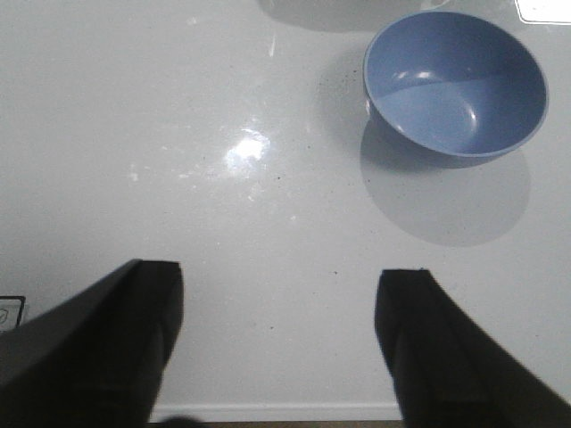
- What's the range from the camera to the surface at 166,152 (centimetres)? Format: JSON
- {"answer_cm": 35.1}
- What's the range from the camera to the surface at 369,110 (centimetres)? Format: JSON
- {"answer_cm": 32.6}
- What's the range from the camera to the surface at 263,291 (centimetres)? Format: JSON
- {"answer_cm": 30.8}
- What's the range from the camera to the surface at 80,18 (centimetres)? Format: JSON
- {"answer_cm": 41.1}
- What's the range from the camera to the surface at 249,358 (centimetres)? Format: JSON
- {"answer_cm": 28.9}
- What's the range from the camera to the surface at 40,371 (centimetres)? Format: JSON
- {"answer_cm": 6.9}
